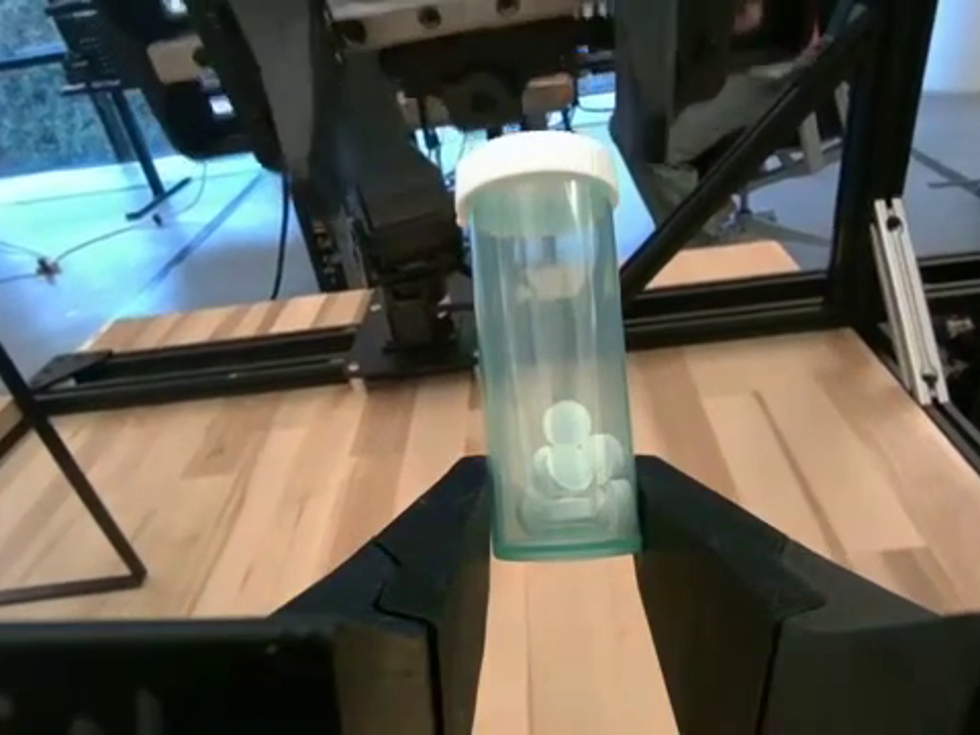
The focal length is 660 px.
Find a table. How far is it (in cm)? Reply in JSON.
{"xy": [248, 470], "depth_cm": 50.0}
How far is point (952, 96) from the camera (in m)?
3.580
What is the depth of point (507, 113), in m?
0.199
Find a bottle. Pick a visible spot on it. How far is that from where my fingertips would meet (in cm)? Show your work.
Where the fingertips would meet: pixel (558, 489), depth ~ 11.0 cm
Bottle: pixel (552, 368), depth ~ 10.2 cm
Forward = object depth - fingertip depth = 10.2 - 11.0 = -0.8 cm
Right of the fingertips ~ -0.2 cm
Down from the fingertips ~ -2.0 cm
Total distance = sqrt(forward**2 + right**2 + down**2) = sqrt((-0.8)**2 + (-0.2)**2 + (-2.0)**2) = 2.2 cm
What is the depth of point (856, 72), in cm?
44.2
